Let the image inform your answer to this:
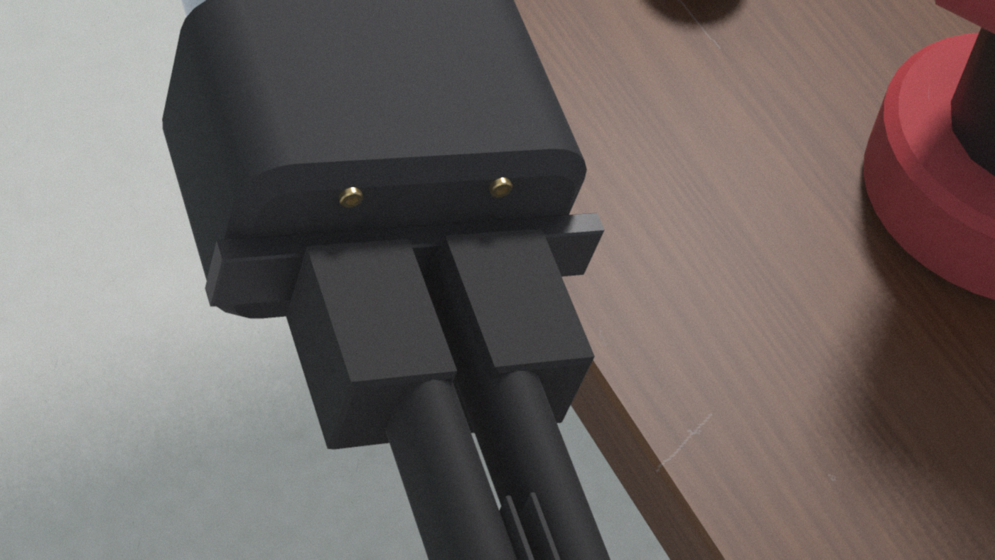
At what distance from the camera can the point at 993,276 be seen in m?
0.668

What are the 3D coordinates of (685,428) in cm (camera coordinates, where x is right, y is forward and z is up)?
(5.9, 63.1, -4.6)

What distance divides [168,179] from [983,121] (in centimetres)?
134.3

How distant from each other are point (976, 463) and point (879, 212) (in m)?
0.101

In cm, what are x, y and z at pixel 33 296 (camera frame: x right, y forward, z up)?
(-41.5, 181.0, -1.5)

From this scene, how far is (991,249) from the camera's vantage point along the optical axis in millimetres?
660

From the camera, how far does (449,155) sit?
42.7 cm

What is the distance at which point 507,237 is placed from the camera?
0.435 m

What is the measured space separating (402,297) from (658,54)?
0.343 m

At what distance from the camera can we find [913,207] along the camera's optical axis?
2.209 feet

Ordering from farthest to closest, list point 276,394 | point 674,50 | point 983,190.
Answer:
point 276,394 > point 674,50 > point 983,190

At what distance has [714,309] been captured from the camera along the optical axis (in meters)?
0.664

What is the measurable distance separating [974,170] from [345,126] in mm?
310

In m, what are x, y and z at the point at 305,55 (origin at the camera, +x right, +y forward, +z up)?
(-0.041, 0.434, 0.048)

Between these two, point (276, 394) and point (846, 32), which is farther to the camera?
point (276, 394)

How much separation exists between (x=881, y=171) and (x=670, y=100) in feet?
0.271

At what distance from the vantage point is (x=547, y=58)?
730 mm

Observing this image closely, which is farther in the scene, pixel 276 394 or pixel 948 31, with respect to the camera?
pixel 276 394

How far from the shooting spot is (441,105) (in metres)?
0.436

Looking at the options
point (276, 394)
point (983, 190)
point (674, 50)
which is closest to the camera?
point (983, 190)

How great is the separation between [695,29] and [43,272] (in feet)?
3.890

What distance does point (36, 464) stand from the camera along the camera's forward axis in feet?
5.570
